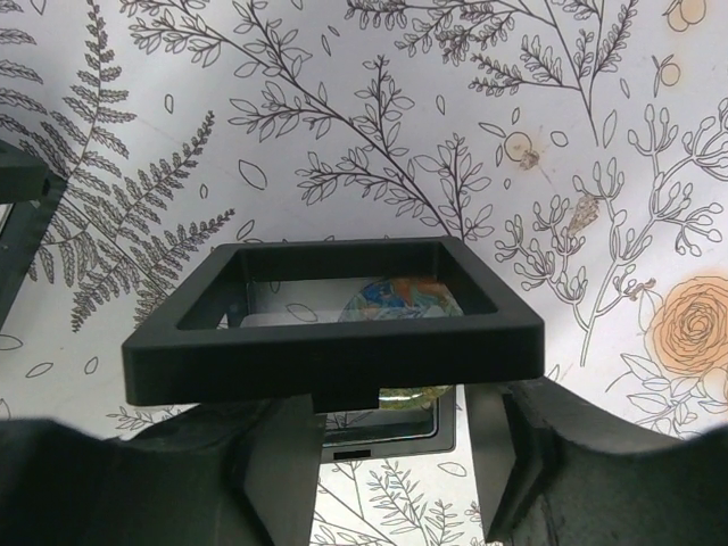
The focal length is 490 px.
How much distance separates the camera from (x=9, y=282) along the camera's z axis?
0.149 meters

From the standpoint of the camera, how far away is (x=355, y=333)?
81 millimetres

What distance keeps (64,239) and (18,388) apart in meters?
0.050

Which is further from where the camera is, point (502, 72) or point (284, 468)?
point (502, 72)

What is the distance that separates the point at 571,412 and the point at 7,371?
6.50 inches

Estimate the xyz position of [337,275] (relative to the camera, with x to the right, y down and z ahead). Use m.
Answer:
(-0.007, 0.001, 0.144)

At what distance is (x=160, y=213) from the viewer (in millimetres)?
151

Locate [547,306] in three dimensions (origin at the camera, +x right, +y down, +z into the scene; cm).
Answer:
(6.3, 1.2, 16.3)

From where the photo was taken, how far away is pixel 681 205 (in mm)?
157

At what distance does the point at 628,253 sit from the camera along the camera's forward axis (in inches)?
6.30

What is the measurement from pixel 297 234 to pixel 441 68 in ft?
0.218

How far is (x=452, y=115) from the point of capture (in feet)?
0.486

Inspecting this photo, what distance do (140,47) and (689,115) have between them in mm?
169

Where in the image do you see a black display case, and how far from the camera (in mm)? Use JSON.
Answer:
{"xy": [333, 347], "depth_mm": 81}

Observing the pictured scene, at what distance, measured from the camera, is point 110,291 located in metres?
0.155

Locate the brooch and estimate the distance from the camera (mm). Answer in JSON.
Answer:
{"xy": [402, 298], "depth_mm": 143}

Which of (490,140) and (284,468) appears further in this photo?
(490,140)

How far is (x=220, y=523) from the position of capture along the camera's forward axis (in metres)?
0.058
